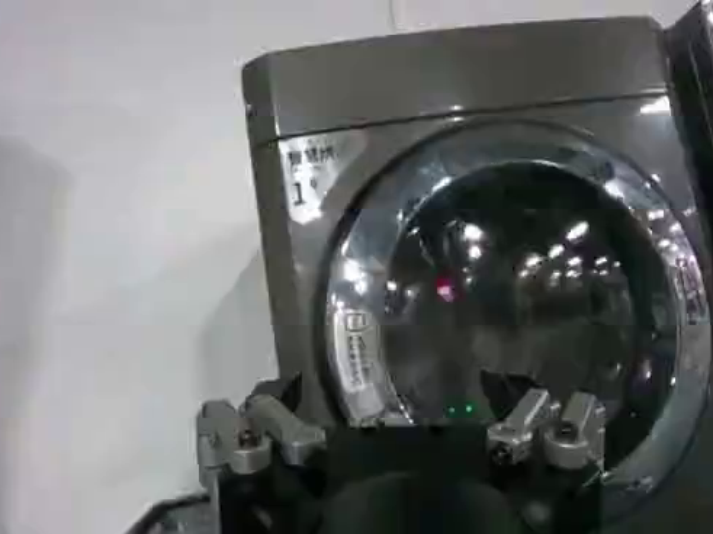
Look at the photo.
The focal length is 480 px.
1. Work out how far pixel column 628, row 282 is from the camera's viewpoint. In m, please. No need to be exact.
0.7 m
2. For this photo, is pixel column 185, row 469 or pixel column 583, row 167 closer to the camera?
pixel column 583, row 167
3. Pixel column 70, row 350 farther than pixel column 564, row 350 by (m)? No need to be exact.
0.6 m
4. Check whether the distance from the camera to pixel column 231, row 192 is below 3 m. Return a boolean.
true
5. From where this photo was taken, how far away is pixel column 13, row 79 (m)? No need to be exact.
1.5 m
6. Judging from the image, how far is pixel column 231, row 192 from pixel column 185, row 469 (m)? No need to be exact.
0.8 m
